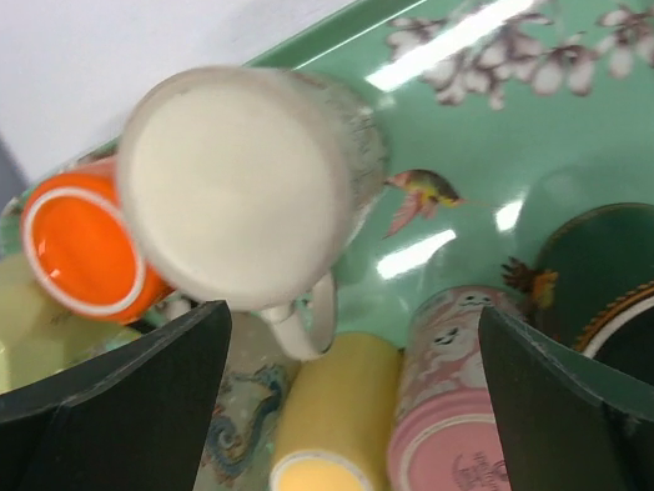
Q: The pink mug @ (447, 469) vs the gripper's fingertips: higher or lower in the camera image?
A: The pink mug @ (447, 469) is lower in the camera image.
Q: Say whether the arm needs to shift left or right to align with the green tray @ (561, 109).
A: That's right.
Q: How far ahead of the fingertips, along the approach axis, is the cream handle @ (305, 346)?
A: Around 4.0 centimeters forward.
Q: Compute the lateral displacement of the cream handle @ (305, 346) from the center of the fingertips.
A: Roughly 2.7 centimeters left.
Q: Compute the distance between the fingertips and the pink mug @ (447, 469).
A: The gap is 11.2 centimeters.
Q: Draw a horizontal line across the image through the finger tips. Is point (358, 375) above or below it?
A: Point (358, 375) appears below the finger tips in the image.
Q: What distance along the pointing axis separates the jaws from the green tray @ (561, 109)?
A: About 15.1 centimeters.
